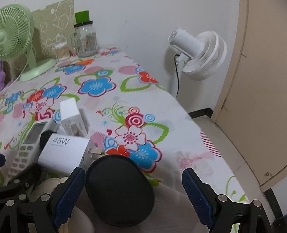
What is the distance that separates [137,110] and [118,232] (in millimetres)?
166

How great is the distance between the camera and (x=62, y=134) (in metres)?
0.170

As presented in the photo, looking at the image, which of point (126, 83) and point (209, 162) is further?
point (126, 83)

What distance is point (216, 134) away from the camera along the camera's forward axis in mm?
1123

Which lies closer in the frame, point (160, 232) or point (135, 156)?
point (160, 232)

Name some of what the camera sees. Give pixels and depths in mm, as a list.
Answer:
- white floor fan (199, 52): 543 mm
- black oval case (120, 189): 102 mm

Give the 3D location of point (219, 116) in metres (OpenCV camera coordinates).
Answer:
(0.718, -0.019, 1.142)

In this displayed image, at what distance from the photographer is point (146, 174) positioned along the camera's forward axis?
13.2cm

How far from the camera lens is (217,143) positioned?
41.20 inches

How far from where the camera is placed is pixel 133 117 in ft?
0.648

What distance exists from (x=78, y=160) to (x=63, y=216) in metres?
0.066

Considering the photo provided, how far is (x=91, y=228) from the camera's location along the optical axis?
79 mm

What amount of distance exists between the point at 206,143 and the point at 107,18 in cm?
62.6

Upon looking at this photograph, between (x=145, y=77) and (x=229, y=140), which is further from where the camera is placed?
(x=229, y=140)

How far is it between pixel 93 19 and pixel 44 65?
0.291m

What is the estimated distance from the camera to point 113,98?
234 mm

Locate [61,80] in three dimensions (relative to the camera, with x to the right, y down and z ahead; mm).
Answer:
(-213, -101, 305)

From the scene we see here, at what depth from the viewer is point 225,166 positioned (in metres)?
0.139
